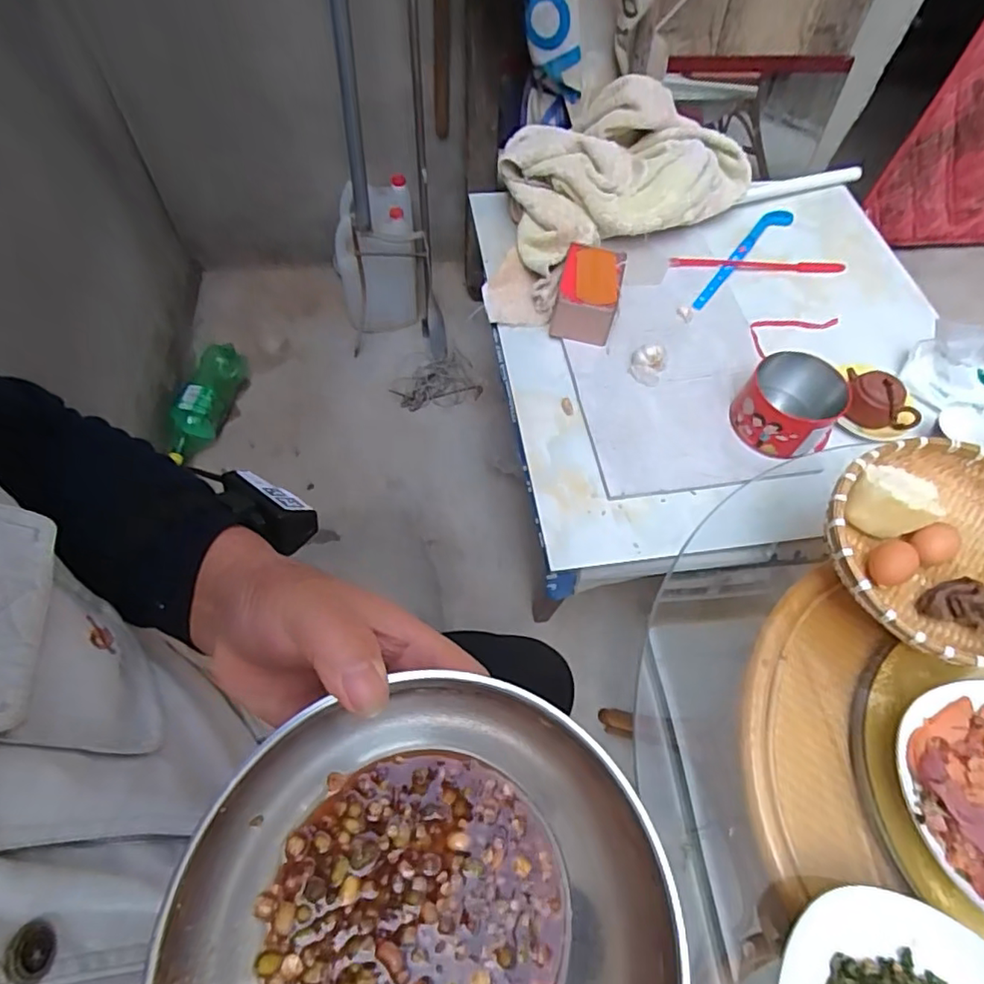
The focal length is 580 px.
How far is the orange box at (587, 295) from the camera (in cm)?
94.7
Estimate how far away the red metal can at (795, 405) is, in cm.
85.3
